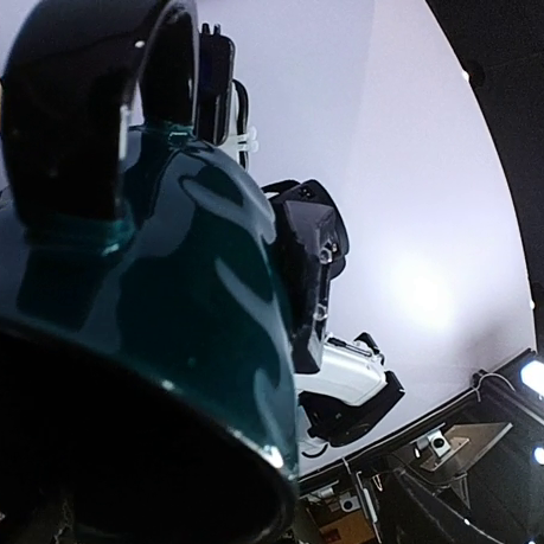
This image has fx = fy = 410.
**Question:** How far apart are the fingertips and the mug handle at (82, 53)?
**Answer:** 9.8 centimeters

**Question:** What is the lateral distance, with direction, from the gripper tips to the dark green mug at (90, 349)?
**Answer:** 1.7 centimeters to the left

